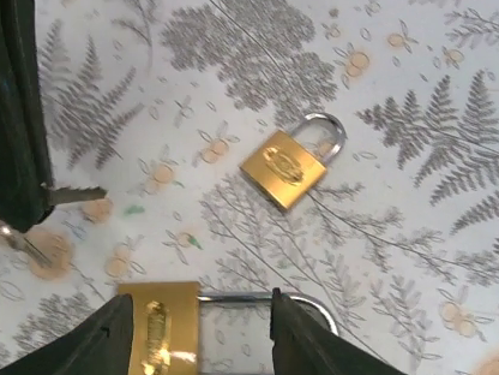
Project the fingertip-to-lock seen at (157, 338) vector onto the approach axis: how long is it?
3.5 cm

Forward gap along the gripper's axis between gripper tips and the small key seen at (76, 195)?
4.6 cm

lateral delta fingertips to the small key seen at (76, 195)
left 4.7 cm

